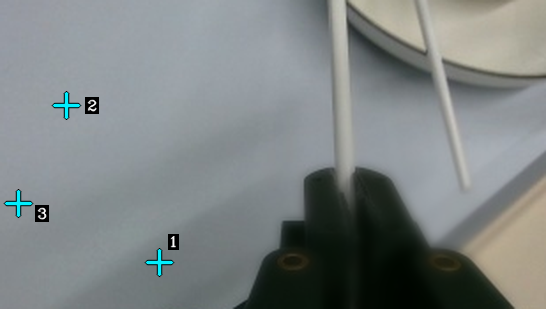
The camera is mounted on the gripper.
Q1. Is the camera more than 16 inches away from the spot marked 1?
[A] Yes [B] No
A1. B

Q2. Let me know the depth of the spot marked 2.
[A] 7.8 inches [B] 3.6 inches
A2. A

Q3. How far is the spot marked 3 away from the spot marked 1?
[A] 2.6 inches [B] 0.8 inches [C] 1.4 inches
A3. A

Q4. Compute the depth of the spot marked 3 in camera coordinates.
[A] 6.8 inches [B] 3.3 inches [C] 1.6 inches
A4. A

